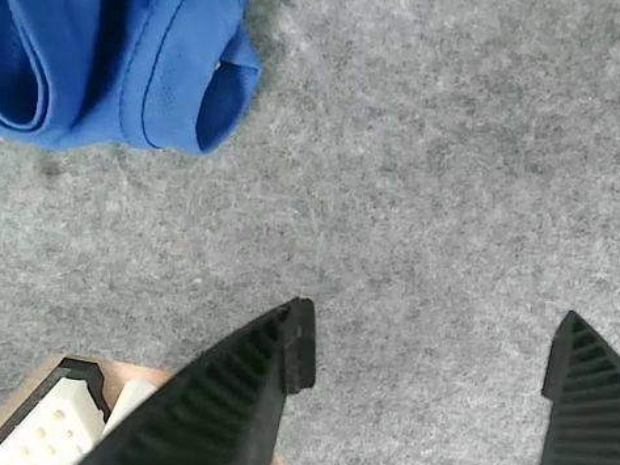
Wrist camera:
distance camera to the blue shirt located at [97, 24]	18.3 centimeters
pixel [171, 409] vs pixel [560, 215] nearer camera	pixel [171, 409]
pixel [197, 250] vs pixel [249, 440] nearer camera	pixel [249, 440]
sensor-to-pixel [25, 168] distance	22.2 centimeters
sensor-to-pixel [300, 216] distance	22.8 centimeters
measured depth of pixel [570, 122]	21.7 centimeters
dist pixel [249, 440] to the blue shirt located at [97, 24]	14.1 centimeters
